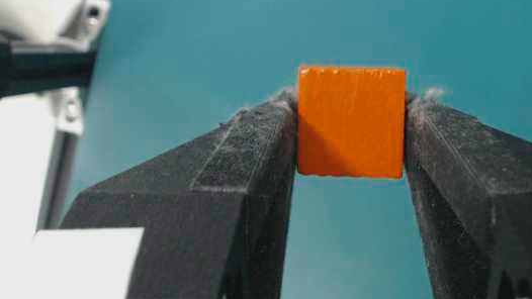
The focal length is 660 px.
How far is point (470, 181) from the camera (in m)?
0.102
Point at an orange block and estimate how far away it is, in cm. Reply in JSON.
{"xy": [351, 106], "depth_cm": 13.8}
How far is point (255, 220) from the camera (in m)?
0.096
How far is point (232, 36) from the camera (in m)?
0.338
